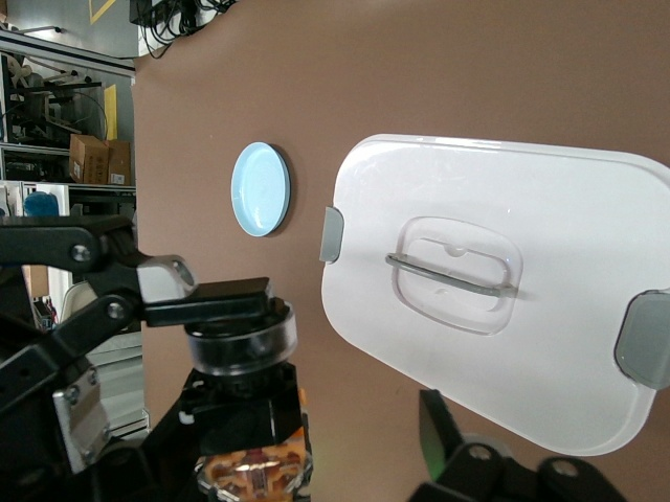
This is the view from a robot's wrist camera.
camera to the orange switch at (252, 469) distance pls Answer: Roughly 11.3 cm.
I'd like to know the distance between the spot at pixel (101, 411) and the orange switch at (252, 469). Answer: Roughly 4.8 cm.
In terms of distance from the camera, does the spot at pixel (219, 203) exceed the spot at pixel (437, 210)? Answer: Yes.
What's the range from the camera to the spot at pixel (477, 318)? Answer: Roughly 35.9 cm.
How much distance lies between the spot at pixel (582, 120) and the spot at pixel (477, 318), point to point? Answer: Roughly 24.5 cm.
